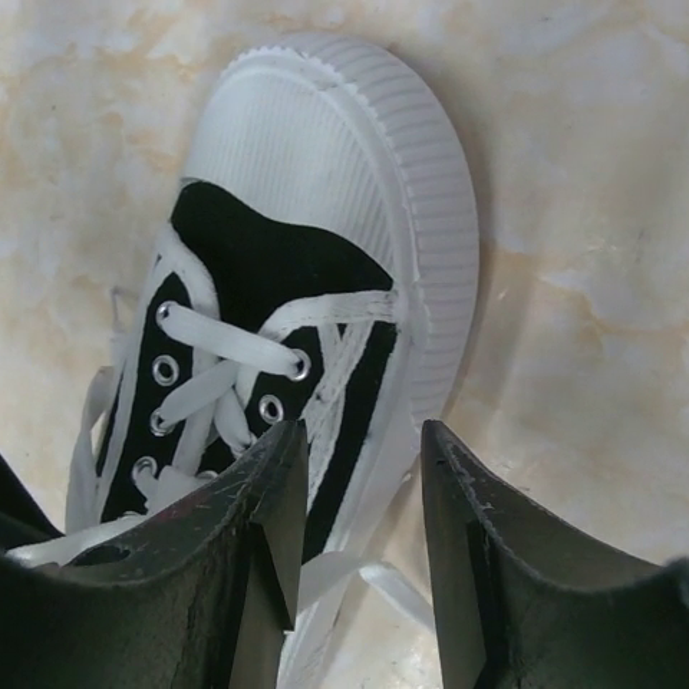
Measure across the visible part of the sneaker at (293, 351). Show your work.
Physical size ≈ 9.5 cm
Opposite edges: (142, 290), (441, 411)
Size in the image = √((441 − 142)² + (411 − 290)²) = 323 px
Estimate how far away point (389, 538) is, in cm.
21.4
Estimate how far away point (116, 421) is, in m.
0.185
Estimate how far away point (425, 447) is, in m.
0.133
